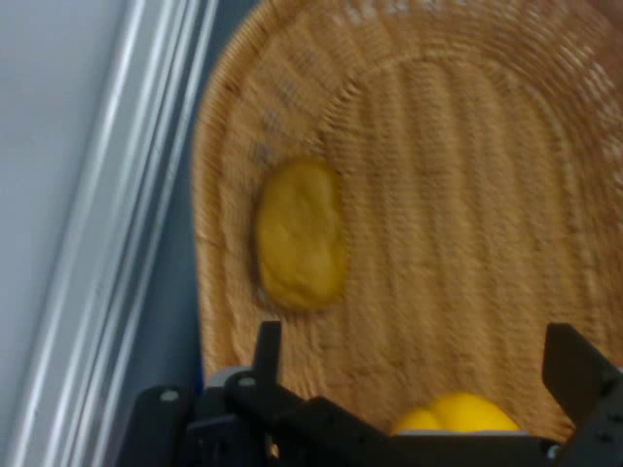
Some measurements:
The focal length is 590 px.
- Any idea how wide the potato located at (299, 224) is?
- 5.2 cm
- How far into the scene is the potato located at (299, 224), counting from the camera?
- 34.2 cm
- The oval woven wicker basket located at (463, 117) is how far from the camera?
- 37.9 cm
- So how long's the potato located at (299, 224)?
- 9.0 cm
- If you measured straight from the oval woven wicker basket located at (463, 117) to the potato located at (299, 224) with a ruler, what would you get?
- 13.1 cm
